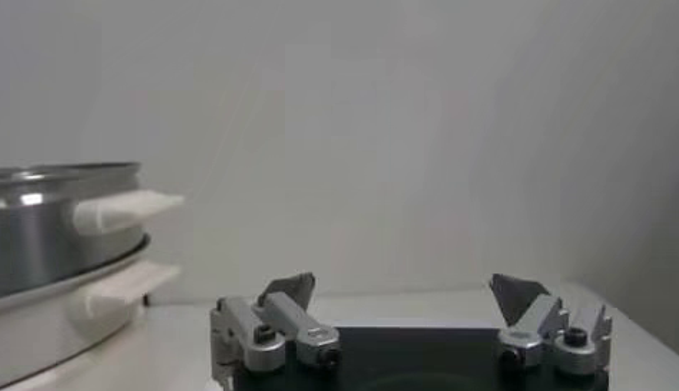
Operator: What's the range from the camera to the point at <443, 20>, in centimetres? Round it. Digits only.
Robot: 64
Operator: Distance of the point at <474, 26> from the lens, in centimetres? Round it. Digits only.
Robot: 64
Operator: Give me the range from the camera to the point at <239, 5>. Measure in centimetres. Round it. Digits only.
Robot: 65
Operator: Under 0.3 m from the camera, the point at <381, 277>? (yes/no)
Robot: No
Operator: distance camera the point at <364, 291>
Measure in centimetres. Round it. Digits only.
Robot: 71
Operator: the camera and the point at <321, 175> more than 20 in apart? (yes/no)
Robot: Yes
